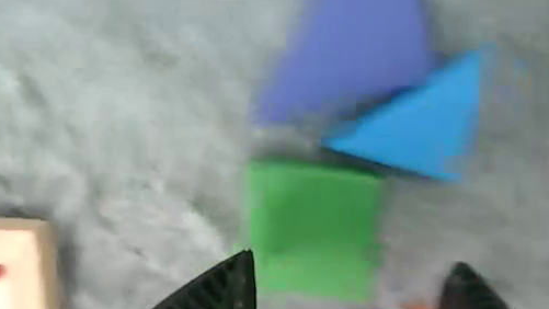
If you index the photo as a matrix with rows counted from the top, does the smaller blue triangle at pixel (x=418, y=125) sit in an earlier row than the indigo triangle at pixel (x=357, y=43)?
no
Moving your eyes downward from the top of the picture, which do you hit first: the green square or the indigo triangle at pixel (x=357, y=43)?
the indigo triangle
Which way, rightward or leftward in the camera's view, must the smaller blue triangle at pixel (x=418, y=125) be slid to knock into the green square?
leftward
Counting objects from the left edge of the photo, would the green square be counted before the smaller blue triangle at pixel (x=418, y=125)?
yes
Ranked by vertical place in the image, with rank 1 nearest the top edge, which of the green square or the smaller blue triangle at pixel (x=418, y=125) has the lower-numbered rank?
the smaller blue triangle
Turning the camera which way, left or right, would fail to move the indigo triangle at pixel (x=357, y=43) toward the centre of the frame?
left
